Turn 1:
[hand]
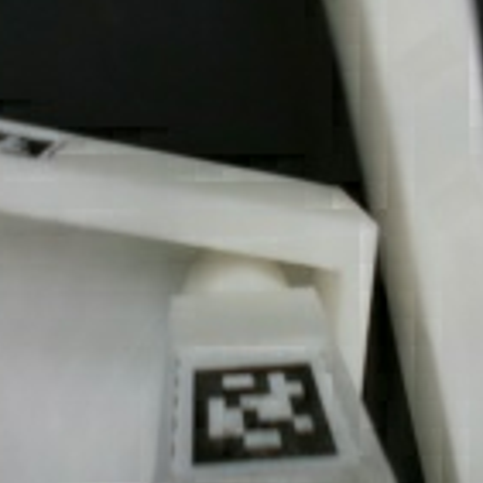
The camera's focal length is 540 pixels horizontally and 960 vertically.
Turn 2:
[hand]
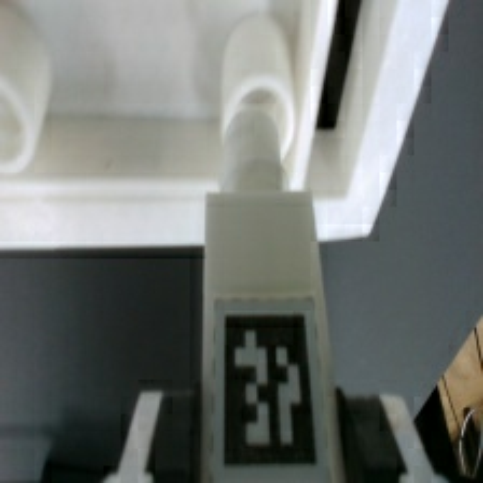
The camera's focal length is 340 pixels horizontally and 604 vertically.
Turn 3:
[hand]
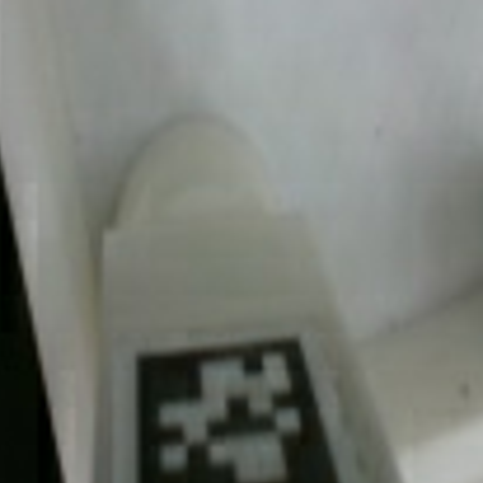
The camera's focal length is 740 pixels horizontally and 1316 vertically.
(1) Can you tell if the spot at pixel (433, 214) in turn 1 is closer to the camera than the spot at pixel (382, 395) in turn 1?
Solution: yes
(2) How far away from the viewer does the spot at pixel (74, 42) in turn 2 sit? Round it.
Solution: ~6 inches
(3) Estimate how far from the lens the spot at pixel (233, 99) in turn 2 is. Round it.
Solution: ~6 inches
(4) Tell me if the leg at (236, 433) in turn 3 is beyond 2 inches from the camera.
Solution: yes
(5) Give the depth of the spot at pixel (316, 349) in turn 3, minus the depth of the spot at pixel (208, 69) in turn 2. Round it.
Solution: -3 inches
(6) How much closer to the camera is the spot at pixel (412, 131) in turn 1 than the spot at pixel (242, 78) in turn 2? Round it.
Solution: 1 inch
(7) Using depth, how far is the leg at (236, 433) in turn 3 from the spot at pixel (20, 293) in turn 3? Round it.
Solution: ~3 inches
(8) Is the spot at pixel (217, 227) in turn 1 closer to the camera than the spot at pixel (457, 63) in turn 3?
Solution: yes
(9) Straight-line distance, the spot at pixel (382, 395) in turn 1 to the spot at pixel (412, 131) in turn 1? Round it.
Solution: ~2 inches
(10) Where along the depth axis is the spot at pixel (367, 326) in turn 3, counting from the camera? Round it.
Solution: ~6 inches
